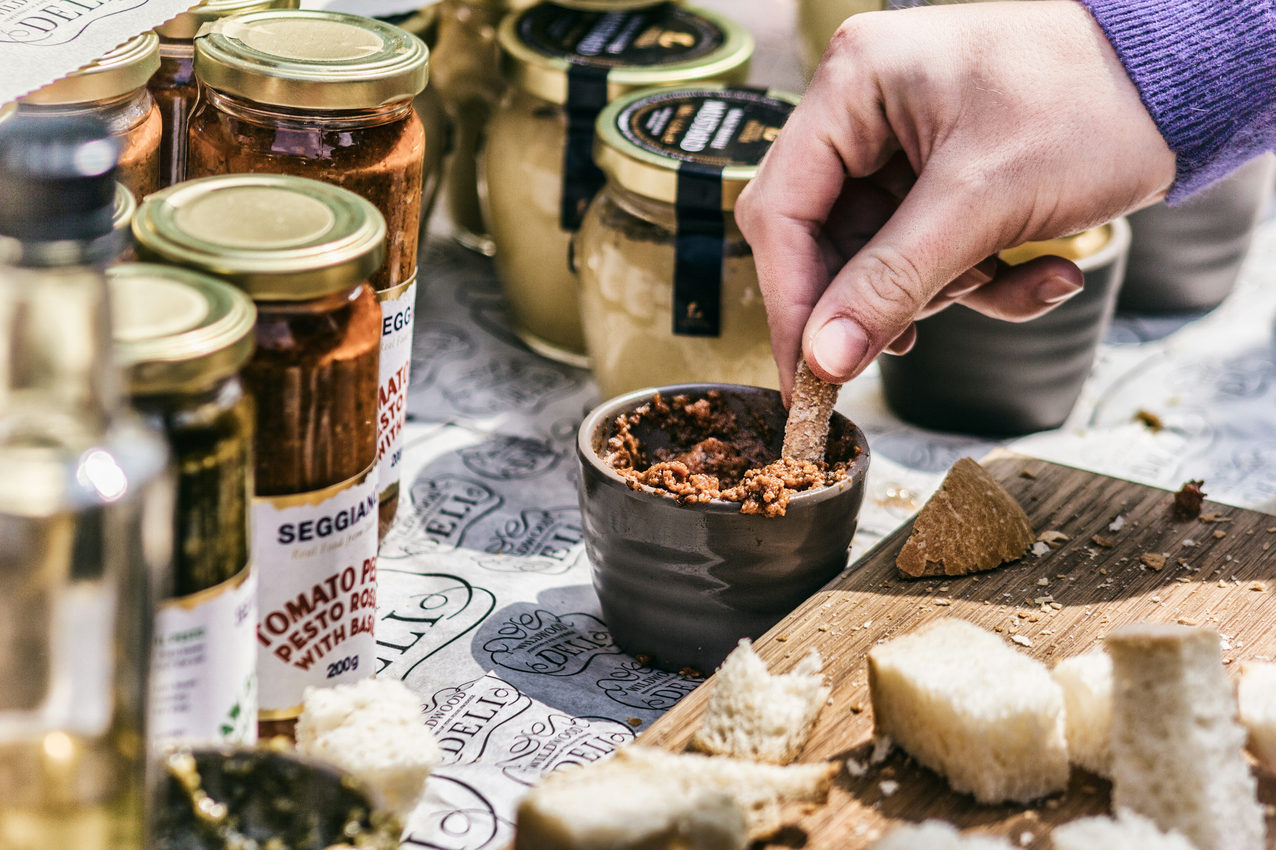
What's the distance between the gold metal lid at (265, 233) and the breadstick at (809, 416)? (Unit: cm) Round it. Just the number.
19
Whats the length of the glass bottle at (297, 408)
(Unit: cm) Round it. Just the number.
12
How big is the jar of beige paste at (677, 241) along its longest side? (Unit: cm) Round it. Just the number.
10
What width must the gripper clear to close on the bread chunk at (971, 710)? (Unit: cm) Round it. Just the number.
4
